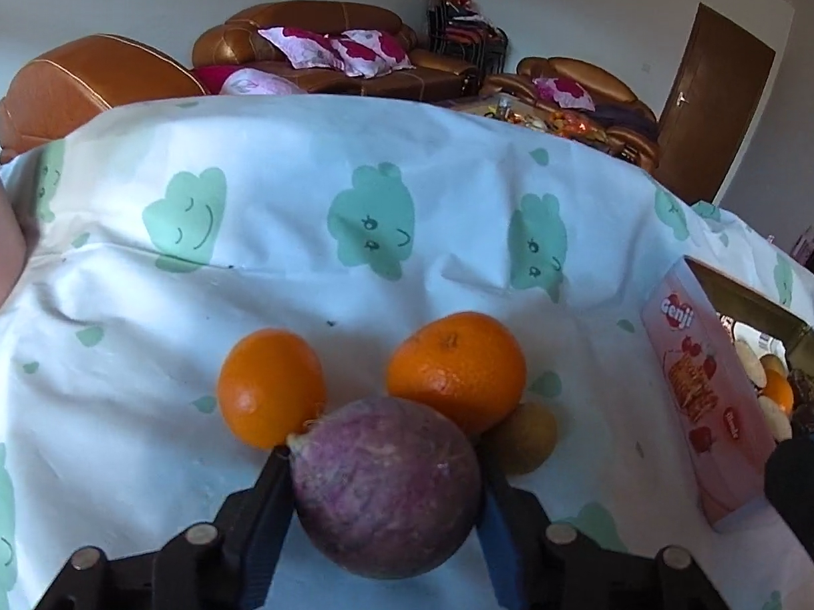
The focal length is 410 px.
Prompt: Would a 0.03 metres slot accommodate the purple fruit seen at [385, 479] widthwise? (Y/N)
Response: N

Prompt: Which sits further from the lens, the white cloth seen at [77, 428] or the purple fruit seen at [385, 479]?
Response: the white cloth

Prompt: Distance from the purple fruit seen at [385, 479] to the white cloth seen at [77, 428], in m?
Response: ~0.113 metres

